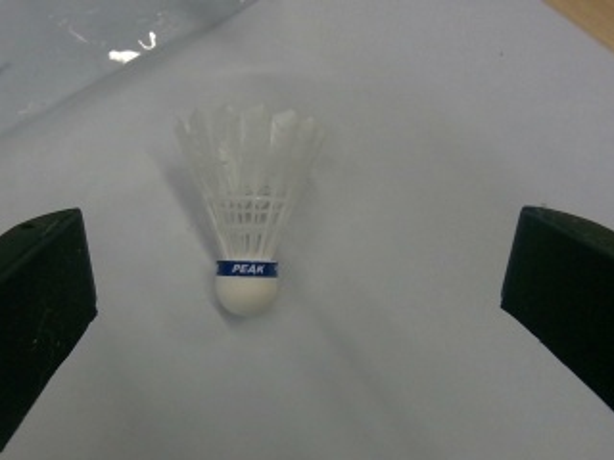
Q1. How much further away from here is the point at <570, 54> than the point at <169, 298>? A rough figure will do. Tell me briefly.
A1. I'd say 7 cm.

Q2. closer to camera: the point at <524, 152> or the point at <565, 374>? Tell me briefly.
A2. Should be the point at <565, 374>.

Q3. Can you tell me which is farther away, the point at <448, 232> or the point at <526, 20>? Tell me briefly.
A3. It's the point at <526, 20>.

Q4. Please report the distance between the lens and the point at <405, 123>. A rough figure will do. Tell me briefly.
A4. Estimated at 22 cm.

